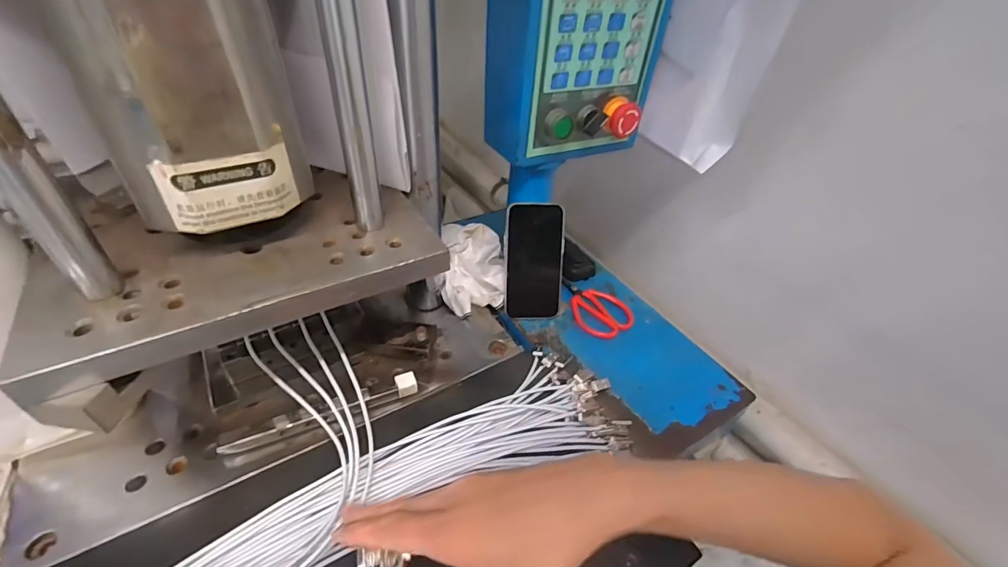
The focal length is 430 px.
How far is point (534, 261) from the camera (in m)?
0.540
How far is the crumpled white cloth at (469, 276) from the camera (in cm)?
59.7
